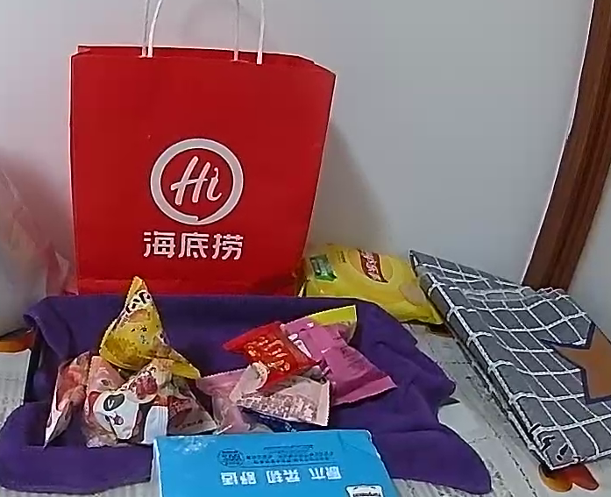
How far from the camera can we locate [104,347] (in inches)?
14.80

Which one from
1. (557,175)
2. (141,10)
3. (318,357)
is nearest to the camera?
(318,357)

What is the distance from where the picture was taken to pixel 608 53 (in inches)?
26.36

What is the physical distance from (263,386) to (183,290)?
6.52 inches

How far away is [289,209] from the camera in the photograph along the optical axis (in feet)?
1.711

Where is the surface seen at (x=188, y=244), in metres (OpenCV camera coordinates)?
(-0.112, -0.005, 0.511)

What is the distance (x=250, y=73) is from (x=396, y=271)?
31.7 cm

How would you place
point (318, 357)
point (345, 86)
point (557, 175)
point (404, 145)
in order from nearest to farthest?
point (318, 357) < point (345, 86) < point (404, 145) < point (557, 175)

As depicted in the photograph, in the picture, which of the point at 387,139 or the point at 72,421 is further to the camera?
the point at 387,139

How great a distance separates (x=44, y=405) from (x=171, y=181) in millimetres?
228

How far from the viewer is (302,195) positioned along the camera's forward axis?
20.42 inches

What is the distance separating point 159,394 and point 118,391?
0.091ft

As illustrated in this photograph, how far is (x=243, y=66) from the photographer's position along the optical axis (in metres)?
0.448

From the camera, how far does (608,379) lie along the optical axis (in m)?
0.591

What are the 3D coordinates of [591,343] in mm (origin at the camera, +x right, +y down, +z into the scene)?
(394, 101, 657)

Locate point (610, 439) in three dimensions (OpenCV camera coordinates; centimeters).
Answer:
(33.2, 17.2, 48.0)

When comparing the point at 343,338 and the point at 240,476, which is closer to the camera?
the point at 240,476

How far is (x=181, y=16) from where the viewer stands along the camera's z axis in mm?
533

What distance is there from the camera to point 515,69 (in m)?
0.686

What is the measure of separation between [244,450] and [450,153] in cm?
52.4

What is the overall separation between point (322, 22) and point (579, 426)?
20.01 inches

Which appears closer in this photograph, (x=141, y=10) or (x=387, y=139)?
(x=141, y=10)

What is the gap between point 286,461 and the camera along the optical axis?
1.055 ft
